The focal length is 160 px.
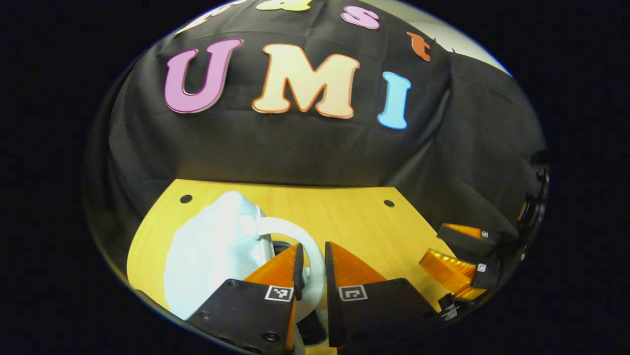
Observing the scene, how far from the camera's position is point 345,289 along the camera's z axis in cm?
6.3

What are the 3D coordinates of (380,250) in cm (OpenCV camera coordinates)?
(20.6, 24.5, 41.6)

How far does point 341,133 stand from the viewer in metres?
0.54

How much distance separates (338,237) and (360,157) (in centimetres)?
37.1

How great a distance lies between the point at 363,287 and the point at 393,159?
2.335 feet

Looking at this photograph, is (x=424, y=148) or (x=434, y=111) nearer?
(x=434, y=111)

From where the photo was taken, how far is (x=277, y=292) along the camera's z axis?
0.06 metres

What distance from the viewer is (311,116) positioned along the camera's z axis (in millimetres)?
477

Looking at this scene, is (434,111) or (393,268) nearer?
(393,268)

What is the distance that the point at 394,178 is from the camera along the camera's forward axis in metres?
0.74

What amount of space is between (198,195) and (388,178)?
0.86 m

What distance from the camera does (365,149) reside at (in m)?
0.60

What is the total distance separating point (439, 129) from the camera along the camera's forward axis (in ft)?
1.90

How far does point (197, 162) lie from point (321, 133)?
0.49 m

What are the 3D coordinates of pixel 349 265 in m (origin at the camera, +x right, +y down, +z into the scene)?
(0.024, 0.066, 0.093)

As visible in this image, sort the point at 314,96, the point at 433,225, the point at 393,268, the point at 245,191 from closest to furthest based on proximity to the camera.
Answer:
the point at 393,268
the point at 314,96
the point at 245,191
the point at 433,225

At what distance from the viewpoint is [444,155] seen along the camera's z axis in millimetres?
597

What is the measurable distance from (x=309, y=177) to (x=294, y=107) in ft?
1.04

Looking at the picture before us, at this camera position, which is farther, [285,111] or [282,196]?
[282,196]

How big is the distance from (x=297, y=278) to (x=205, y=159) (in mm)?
589

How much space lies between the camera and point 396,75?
0.42m

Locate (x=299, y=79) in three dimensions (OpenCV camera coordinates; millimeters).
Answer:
(-47, -356, 387)

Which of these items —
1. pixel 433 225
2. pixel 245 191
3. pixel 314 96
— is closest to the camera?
pixel 314 96
